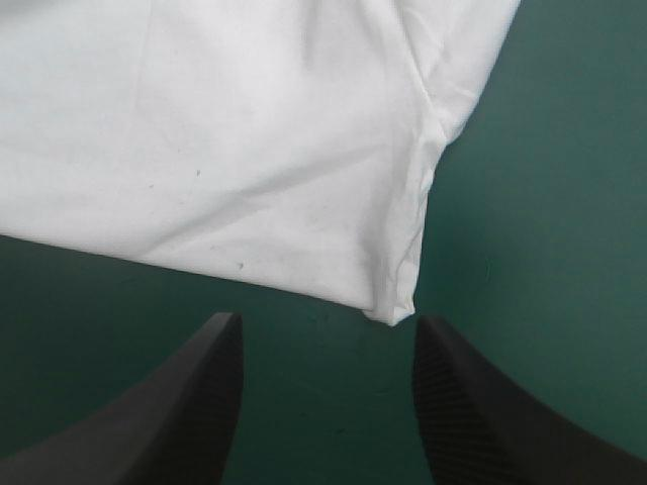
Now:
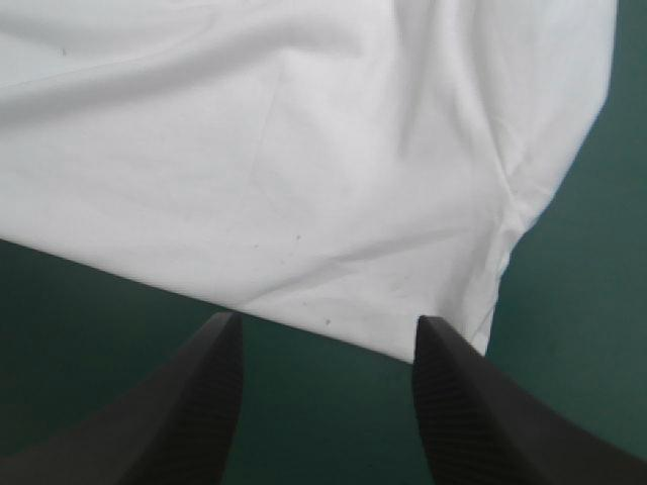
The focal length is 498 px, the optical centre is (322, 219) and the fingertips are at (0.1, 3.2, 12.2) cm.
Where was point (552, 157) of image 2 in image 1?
[473, 51]
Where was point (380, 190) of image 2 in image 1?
[285, 109]
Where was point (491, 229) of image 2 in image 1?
[410, 143]
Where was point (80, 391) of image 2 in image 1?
out of view
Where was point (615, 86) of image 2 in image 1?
out of view
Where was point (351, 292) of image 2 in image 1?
[264, 230]
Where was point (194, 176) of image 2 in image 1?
[70, 110]
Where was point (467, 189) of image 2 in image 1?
[381, 98]
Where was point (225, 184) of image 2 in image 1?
[107, 116]
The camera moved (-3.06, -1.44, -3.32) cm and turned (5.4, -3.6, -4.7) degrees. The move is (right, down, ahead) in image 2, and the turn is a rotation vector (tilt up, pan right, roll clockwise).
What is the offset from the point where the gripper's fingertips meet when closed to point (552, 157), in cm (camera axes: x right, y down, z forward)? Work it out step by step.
Same point in image 1: (473, 51)
Lens distortion: small
Without the rotation = (473, 51) rotated by (-5.4, 3.6, 4.7) degrees = (515, 113)
Parallax in y = 113 - 157 = -44 px
Pixels from centre = 113 - 219 = -106 px
Depth = (focal length * move down - pixels from centre * move ahead) / parallax = (498 * (-1.44) - (-106) * (-3.32)) / (-44) = (-717.12 - 351.92) / (-44) = -1069.04 / (-44) = 24.3 cm
Right of the camera = (x - centre x) * depth / focal length = (552 - 322) * 24.3 / 498 = 11.2 cm
Down from the camera = (y - centre y) * depth / focal length = (157 - 219) * 24.3 / 498 = -3.0 cm
Offset = (right, down, depth) - fingertips = (11.2, -3.0, 24.3) - (0.1, 3.2, 12.2) = (11.1, -6.2, 12.1) cm
Would the fingertips close on that exact spot? no
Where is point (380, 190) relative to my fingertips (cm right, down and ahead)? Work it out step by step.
Same point in image 1: (285, 109)
Lens distortion: small
Without the rotation = (285, 109) rotated by (-5.4, 3.6, 4.7) degrees = (324, 156)
Parallax in x = 324 - 380 = -56 px
Pixels from centre = 324 - 322 = 2 px
Depth = (focal length * move right - pixels from centre * move ahead) / parallax = (498 * (-3.06) - 2 * (-3.32)) / (-56) = (-1523.88 - (-6.64)) / (-56) = -1517.24 / (-56) = 27.1 cm
Right of the camera = (x - centre x) * depth / focal length = (380 - 322) * 27.1 / 498 = 3.2 cm
Down from the camera = (y - centre y) * depth / focal length = (190 - 219) * 27.1 / 498 = -1.6 cm
Offset = (right, down, depth) - fingertips = (3.2, -1.6, 27.1) - (0.1, 3.2, 12.2) = (3.1, -4.8, 14.9) cm
Would the fingertips close on that exact spot? no
